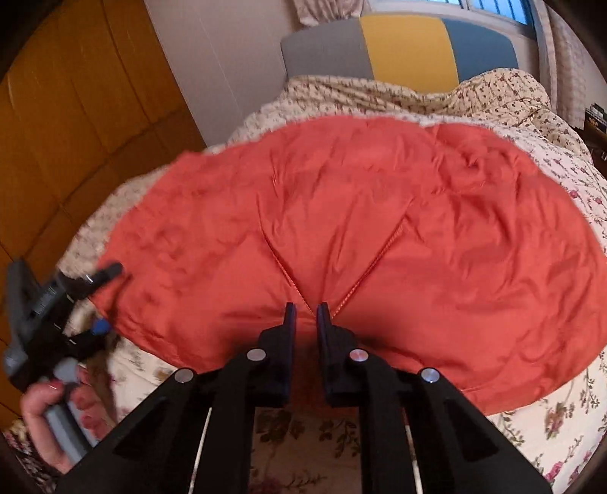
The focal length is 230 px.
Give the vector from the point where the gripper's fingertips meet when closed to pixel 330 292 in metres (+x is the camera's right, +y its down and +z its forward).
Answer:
(0.014, -0.016, 0.000)

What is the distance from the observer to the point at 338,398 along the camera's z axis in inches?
2.55

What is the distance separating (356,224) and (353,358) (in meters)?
0.091

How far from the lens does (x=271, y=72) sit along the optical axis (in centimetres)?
108.7

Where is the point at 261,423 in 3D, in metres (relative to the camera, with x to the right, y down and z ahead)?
(-0.026, 0.105, 0.119)

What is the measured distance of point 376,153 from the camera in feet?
0.600

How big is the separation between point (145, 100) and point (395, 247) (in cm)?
172.0

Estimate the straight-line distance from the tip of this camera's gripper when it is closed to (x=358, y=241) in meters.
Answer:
0.056

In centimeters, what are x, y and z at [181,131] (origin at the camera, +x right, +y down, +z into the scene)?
(-88.8, -91.0, 137.7)

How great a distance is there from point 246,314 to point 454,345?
116 mm

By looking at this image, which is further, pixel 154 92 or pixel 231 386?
pixel 154 92

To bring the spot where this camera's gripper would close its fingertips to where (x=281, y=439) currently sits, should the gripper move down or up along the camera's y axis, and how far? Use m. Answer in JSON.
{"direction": "down", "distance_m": 0.074}

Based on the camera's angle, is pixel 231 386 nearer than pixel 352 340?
Yes

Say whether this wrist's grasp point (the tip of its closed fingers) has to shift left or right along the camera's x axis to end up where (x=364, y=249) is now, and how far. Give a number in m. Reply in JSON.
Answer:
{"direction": "right", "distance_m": 0.035}

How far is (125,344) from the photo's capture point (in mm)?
186

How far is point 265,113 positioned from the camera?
2.360ft

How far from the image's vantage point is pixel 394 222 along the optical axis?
0.467 ft

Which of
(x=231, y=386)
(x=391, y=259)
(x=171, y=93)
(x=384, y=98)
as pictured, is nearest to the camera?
(x=231, y=386)

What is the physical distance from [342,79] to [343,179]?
90.3 centimetres

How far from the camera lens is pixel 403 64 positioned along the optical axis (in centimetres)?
65.0

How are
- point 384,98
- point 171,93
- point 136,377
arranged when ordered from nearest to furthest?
point 136,377 → point 384,98 → point 171,93

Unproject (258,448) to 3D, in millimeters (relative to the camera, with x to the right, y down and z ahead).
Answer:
(-27, 119, 107)

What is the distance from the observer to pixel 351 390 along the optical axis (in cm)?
6.5

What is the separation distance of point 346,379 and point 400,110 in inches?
38.92

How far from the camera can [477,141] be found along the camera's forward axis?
19.2 centimetres

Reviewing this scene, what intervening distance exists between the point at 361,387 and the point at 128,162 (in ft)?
5.054
